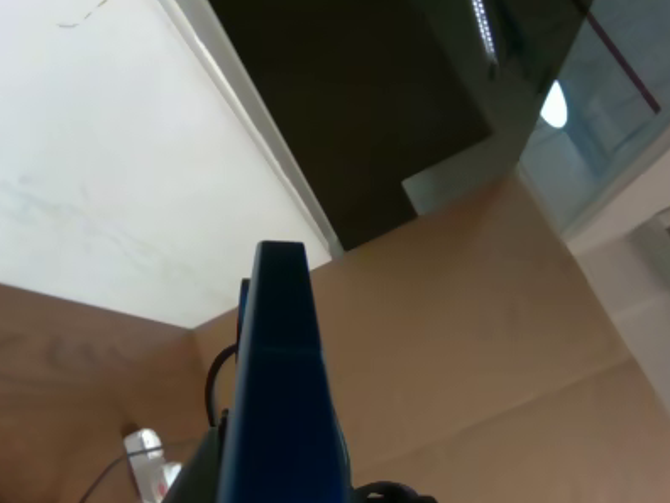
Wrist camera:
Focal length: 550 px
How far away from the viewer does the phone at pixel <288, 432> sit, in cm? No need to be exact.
7 cm.
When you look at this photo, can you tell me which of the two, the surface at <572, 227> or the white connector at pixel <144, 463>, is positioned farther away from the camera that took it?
The surface at <572, 227>.
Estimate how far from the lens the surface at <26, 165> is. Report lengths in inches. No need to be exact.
18 in.
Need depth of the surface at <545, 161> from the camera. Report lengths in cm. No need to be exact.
327 cm.
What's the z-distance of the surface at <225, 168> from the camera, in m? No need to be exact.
0.62 m.
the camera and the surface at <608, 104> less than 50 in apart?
No.
